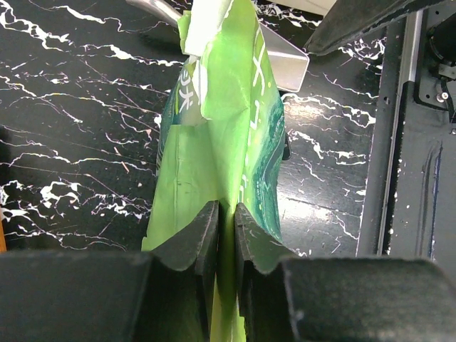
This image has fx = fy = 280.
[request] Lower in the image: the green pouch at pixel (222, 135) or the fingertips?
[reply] The fingertips.
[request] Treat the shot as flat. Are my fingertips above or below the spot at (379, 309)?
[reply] Above.
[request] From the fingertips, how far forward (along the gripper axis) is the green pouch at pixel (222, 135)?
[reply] Approx. 2.2 centimetres.
